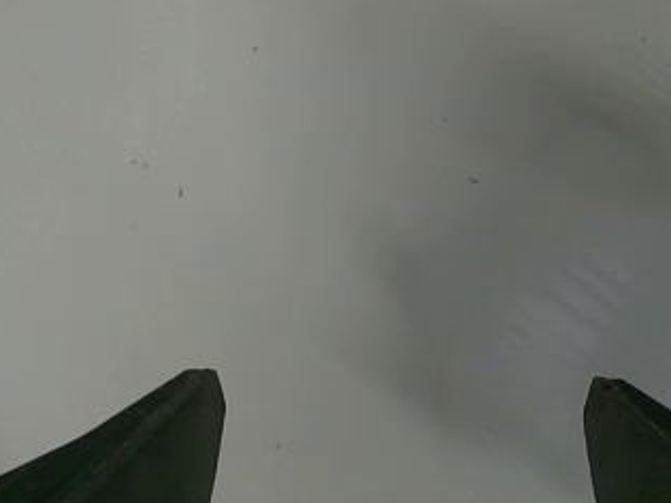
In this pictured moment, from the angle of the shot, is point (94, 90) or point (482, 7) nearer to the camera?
point (482, 7)

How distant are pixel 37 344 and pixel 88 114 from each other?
9.3cm

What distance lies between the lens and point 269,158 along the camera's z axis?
0.23 meters

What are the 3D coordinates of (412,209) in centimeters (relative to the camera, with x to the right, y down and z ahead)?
(1.9, -1.0, 20.9)

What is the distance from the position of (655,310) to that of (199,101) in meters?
0.13

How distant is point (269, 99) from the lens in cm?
22.2

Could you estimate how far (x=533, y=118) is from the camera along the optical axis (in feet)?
0.61

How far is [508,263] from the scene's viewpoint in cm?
19.9

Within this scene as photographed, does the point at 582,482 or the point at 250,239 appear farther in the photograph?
the point at 250,239

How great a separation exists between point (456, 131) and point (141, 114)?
0.10 meters

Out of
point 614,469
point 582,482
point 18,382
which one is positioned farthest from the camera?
point 18,382

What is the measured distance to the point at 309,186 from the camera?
22.3 cm

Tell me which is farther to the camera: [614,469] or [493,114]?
[493,114]

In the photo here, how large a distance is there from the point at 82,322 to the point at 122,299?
2.3 cm

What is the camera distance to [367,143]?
0.690ft

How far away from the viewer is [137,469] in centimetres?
10.6

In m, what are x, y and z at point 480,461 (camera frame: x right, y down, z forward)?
(0.039, 0.056, 0.220)

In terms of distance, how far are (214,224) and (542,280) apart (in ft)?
0.32

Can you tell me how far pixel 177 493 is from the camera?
0.12 meters

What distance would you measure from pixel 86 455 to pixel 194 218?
0.483 ft

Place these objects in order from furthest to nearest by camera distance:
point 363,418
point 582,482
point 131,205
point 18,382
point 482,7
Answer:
point 18,382, point 131,205, point 363,418, point 582,482, point 482,7

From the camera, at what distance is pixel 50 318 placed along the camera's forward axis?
0.975ft

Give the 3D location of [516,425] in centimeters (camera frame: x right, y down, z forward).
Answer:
(4.7, 4.5, 21.1)
